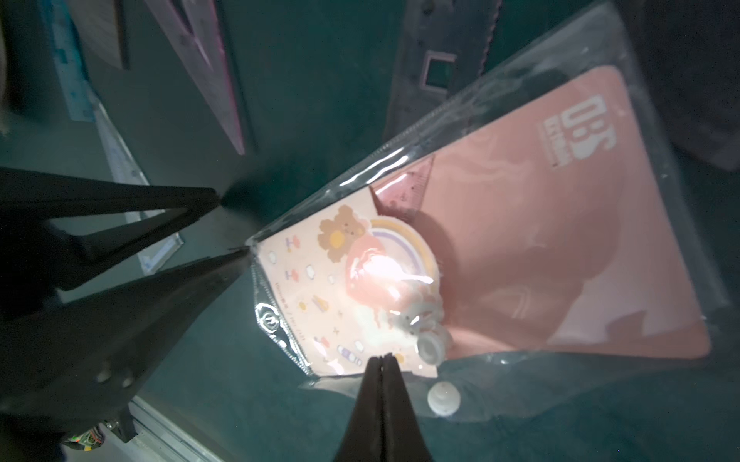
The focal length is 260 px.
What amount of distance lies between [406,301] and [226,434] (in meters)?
0.240

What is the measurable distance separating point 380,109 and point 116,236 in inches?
5.63

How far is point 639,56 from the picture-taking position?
0.236 ft

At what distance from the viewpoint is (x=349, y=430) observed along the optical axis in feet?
0.225

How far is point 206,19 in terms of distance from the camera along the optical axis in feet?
0.420

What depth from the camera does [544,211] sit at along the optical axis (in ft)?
0.292

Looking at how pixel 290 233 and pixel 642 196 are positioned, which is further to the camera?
pixel 290 233

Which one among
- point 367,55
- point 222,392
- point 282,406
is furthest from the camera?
point 222,392

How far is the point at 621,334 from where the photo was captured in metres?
0.090

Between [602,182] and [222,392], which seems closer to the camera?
[602,182]

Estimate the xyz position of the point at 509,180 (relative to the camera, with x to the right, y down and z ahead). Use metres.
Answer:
(0.047, -0.015, 0.090)

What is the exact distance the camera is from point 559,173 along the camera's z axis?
0.085m

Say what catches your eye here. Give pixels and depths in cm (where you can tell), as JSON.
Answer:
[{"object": "ruler", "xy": [412, 188], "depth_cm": 10.5}, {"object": "white snap button", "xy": [443, 398]}]

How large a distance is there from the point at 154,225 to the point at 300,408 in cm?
14.1

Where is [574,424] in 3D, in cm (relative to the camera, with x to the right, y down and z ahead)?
(8.1, 7.5, 10.5)

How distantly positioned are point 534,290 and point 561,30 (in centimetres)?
7.9

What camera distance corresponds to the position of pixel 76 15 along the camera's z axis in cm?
16.7

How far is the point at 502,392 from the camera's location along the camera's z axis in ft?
0.374
